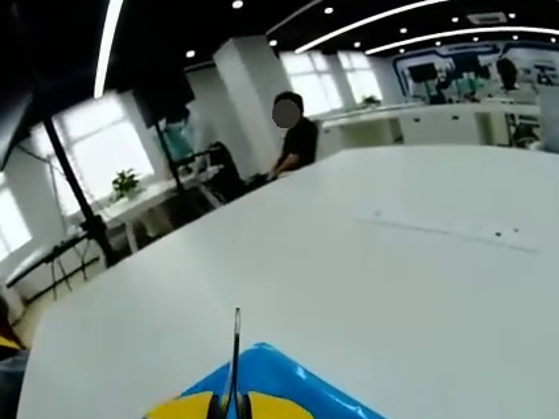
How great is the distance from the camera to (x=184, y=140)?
1.720 meters

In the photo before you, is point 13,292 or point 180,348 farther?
point 13,292

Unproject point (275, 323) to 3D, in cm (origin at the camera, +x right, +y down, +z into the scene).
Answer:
(-0.2, 11.0, 25.6)

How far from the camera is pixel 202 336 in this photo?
26.1 cm

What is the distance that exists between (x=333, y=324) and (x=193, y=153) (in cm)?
174.9

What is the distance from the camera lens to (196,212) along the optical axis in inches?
88.84

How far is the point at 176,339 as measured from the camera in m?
0.265

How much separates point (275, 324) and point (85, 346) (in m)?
0.275

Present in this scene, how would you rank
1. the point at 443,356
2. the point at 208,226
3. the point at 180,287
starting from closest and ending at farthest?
1. the point at 443,356
2. the point at 180,287
3. the point at 208,226

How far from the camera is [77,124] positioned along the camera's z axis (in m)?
3.250

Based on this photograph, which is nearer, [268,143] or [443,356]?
[443,356]

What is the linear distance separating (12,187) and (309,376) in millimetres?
4595

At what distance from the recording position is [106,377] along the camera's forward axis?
21.7 centimetres

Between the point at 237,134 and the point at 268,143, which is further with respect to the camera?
the point at 237,134

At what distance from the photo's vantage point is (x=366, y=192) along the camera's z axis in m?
0.545

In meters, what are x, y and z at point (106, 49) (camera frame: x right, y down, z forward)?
(-1.716, -1.860, 2.240)

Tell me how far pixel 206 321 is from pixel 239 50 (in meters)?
4.036

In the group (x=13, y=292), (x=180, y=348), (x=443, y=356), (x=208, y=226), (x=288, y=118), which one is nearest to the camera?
(x=443, y=356)

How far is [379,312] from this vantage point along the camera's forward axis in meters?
0.230

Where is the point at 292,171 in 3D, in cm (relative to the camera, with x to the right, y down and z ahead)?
(9.7, -27.0, 195.3)

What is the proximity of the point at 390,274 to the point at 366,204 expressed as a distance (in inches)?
8.90

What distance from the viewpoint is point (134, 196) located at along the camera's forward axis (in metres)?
2.609

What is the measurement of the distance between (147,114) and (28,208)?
2.930 m
